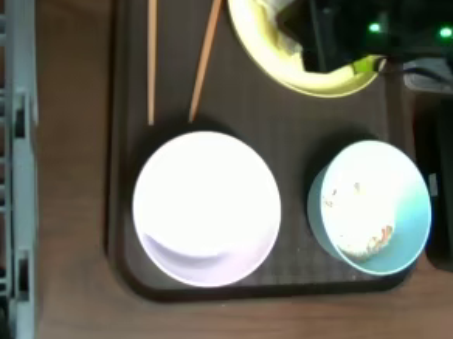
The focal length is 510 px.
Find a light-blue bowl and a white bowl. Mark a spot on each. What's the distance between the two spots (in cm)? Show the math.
Light-blue bowl: pixel (371, 161), depth ~ 48.6 cm
White bowl: pixel (205, 198), depth ~ 43.1 cm
Offset across the image ~ 15.8 cm
Depth offset = 48.6 - 43.1 = 5.5 cm
Straight-line distance = sqrt(offset across the image**2 + depth offset**2) = sqrt(15.8**2 + 5.5**2) = 16.7 cm
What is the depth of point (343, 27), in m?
0.395
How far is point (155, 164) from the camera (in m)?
0.390
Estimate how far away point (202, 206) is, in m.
0.429
